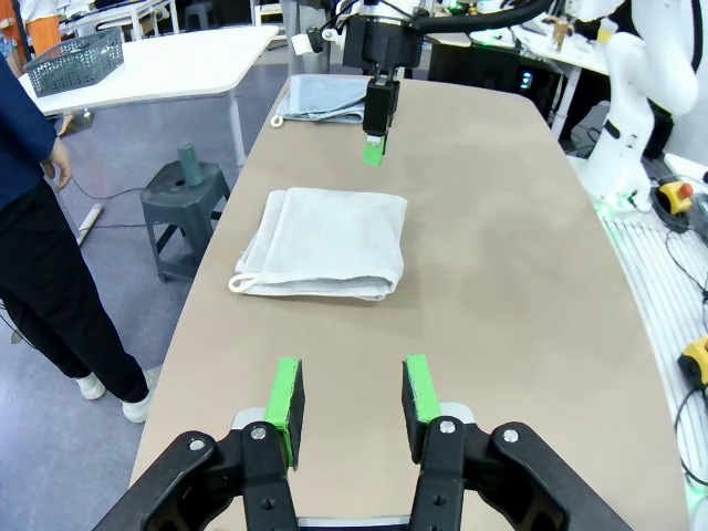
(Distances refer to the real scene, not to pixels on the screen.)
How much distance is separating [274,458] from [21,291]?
0.937 m

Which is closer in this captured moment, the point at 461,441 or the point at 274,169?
the point at 461,441

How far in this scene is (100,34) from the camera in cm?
104.7

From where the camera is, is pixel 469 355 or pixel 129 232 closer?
pixel 469 355

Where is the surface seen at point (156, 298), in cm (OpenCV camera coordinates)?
(-81.5, 10.4, 153.9)

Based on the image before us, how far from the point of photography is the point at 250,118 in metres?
2.492

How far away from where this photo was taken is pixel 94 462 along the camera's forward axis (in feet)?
3.493

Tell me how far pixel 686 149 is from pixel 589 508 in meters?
3.610

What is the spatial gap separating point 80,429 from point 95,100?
1.106 meters

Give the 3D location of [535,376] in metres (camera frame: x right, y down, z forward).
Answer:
(0.203, 0.114, 0.403)

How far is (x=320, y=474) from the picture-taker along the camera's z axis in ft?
1.095

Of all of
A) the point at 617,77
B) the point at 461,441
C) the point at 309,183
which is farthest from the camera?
the point at 617,77

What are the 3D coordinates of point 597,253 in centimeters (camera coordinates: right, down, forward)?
(37.2, -2.9, 53.1)

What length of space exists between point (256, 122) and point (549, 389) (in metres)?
2.505

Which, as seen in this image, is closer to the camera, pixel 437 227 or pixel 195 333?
pixel 195 333

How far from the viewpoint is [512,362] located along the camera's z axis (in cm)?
41.5

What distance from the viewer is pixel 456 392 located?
15.40 inches

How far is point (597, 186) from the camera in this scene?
32.11 inches

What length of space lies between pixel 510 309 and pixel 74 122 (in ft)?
11.621

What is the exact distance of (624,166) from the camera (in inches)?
29.61

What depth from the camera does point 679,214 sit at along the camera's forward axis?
32.41 inches

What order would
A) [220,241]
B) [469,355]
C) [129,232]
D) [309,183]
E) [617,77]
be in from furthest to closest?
[129,232]
[617,77]
[309,183]
[220,241]
[469,355]

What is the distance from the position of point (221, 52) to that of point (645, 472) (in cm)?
135.1
